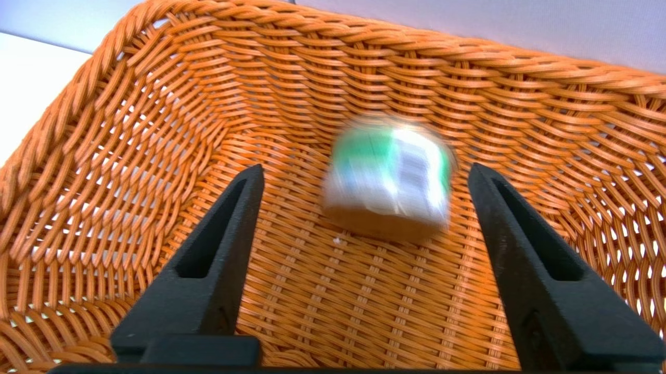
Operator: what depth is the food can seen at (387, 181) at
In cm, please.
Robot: approximately 15.3cm
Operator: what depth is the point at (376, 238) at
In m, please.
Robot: approximately 0.196m
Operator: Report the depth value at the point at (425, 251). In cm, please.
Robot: approximately 19.6cm
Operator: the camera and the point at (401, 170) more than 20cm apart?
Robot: no
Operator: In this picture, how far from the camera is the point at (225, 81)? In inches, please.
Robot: approximately 8.2in
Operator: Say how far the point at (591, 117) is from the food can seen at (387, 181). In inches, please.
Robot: approximately 3.8in
